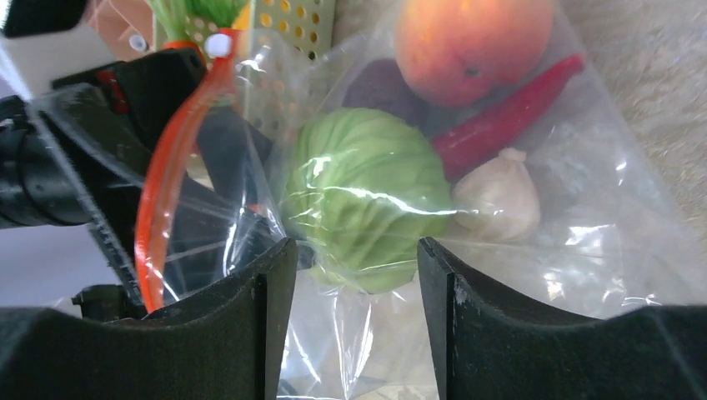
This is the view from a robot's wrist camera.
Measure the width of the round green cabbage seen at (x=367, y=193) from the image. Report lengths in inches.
3.1 in.
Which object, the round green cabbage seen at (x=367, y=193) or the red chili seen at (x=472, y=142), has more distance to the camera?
The red chili.
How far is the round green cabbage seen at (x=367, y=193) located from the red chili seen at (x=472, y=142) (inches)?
3.0 in.
